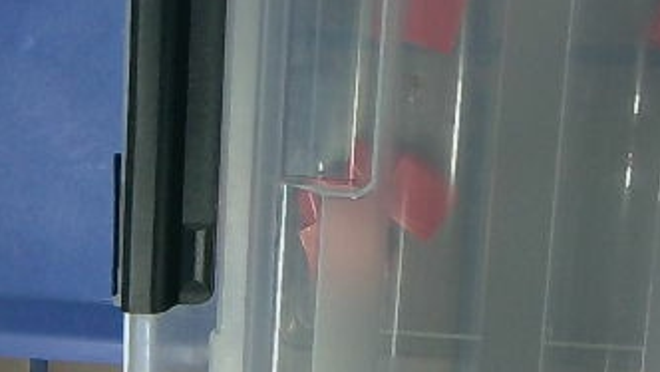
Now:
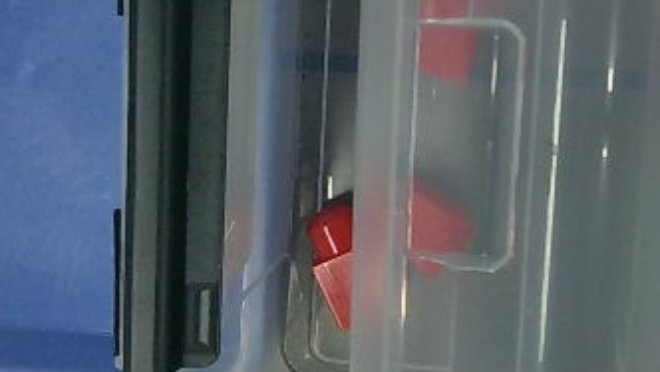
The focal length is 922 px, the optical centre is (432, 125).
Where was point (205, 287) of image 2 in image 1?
[201, 227]
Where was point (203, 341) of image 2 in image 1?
[198, 280]
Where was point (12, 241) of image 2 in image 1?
[11, 211]
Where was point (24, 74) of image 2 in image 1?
[25, 48]
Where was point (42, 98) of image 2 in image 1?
[42, 71]
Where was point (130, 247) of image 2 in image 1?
[130, 186]
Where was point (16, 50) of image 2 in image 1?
[17, 25]
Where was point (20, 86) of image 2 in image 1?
[21, 60]
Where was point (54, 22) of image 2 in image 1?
out of view
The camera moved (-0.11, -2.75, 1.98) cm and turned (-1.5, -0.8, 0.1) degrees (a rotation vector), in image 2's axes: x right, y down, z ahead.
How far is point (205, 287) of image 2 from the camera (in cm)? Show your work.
Same point in image 1: (201, 227)
Lens distortion: small
Without the rotation = (201, 227) rotated by (1.5, 0.8, -0.1) degrees = (215, 203)
Parallax in y = 203 - 287 = -84 px
Pixels from centre = 203 - 125 = 78 px
Depth = (focal length · move down - pixels from centre · move ahead) / parallax = (922 · (-2.75) - 78 · 1.98) / (-84) = (-2535.5 - 154.44) / (-84) = -2689.94 / (-84) = 32.0 cm
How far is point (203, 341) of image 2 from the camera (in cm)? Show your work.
Same point in image 1: (198, 280)
Lens distortion: small
Without the rotation = (198, 280) rotated by (1.5, 0.8, -0.1) degrees = (213, 255)
Parallax in y = 255 - 341 = -86 px
Pixels from centre = 255 - 125 = 130 px
Depth = (focal length · move down - pixels from centre · move ahead) / parallax = (922 · (-2.75) - 130 · 1.98) / (-86) = (-2535.5 - 257.4) / (-86) = -2792.9 / (-86) = 32.5 cm
